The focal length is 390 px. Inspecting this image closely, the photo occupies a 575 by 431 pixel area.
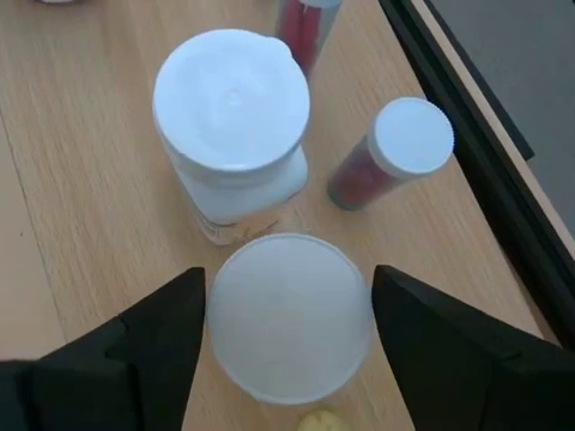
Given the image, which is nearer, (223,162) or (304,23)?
(223,162)

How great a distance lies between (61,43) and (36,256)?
0.363 ft

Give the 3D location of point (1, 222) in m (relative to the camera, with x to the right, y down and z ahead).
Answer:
(-0.156, 0.004, 0.198)

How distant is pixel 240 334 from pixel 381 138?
0.255ft

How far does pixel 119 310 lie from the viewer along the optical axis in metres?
0.16

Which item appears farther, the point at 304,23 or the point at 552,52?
the point at 552,52

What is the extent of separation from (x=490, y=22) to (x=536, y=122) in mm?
371

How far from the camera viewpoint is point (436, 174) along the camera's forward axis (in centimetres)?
19.9

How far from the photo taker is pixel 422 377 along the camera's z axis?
8.1cm

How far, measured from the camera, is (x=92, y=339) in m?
0.06

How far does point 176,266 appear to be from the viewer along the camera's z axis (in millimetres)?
166

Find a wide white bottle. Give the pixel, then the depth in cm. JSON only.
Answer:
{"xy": [230, 102], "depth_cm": 9.5}

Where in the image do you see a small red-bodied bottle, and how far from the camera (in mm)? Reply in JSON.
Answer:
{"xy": [411, 137], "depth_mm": 131}

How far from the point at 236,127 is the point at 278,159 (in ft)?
0.04

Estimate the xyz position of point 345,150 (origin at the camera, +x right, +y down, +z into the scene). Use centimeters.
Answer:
(2.8, -3.2, 19.2)

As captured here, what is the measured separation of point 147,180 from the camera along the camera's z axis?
172 millimetres

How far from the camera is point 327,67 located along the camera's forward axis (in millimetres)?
200

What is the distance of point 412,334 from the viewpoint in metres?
0.08

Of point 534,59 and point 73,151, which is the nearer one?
point 73,151
